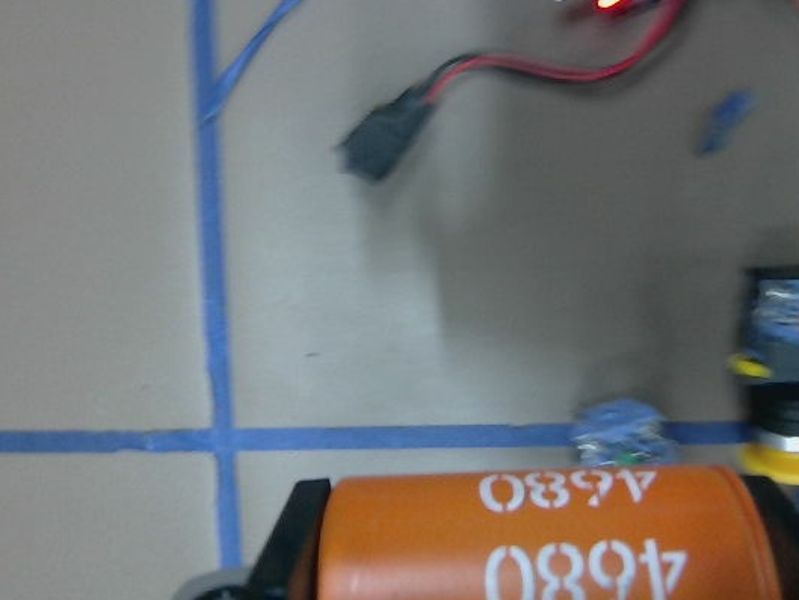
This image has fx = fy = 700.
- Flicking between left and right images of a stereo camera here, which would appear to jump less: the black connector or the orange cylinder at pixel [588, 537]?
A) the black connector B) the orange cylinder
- A) the black connector
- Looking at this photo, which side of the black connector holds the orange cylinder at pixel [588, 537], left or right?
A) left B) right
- B) right
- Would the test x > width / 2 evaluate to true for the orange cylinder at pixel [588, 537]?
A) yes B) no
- A) yes
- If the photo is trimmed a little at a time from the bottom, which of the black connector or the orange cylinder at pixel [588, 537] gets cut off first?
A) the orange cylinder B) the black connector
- A) the orange cylinder
